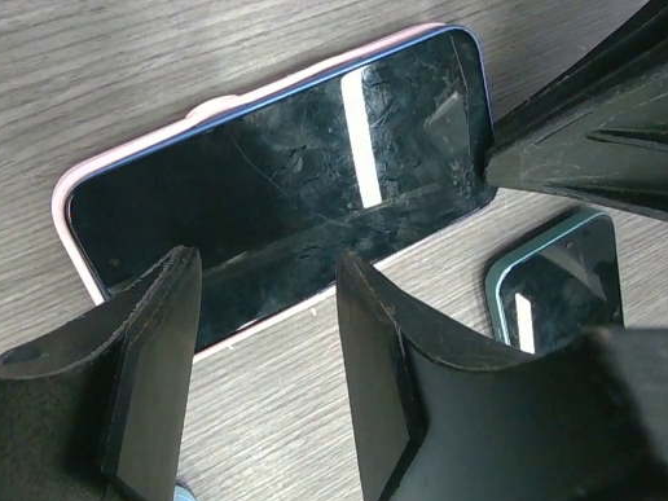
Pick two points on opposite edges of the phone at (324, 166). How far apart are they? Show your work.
Real span ≈ 15.0 cm
Edge pixels: (86, 284), (485, 87)
Span in the image = √((485 − 86)² + (284 − 87)²) = 445 px
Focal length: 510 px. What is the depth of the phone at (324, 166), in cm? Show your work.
Depth = focal length × real span ÷ span in the image = 510 × 15.0 ÷ 445 = 17.2 cm
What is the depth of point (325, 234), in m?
0.177
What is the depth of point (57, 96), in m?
0.148
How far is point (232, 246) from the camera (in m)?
0.166
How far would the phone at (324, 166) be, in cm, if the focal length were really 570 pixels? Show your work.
Depth = focal length × real span ÷ span in the image = 570 × 15.0 ÷ 445 = 19.2 cm
